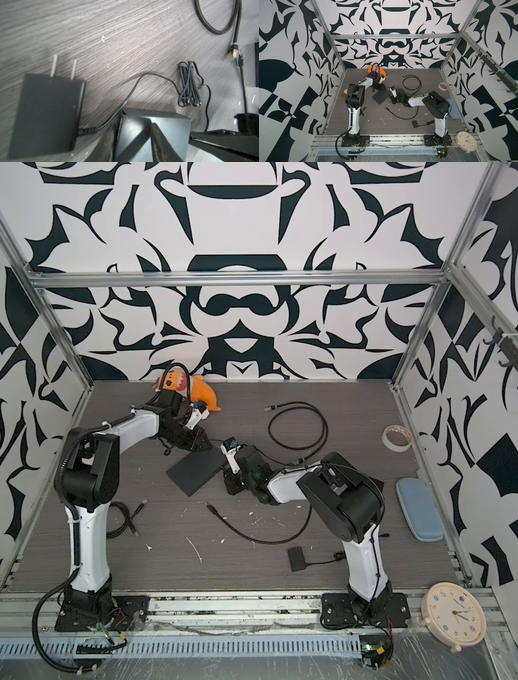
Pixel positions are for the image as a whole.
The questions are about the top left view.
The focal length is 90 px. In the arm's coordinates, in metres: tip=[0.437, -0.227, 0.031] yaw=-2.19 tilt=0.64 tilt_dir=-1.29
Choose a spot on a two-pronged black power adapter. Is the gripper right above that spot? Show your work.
Two-pronged black power adapter: pixel (46, 115)
Spot straight below the gripper: (131, 129)
Error right in the image ≈ -0.065 m
Error up in the image ≈ 0.027 m
Image right, in the arm's axes = (cos(yaw), sin(yaw)) = (cos(-2.19), sin(-2.19)) = (-0.580, -0.814)
Image up, in the arm's axes = (-sin(yaw), cos(yaw)) = (0.814, -0.580)
Move = error right × image right + error up × image up = -0.065 × (-0.580, -0.814) + 0.027 × (0.814, -0.580) = (0.060, 0.037) m
Target = tip + move = (0.437, -0.227) + (0.060, 0.037) = (0.497, -0.190) m
Length of the move = √(0.060² + 0.037²) = 0.070 m
Lined up (within 0.02 m)? 0.070 ≥ 0.02, so no
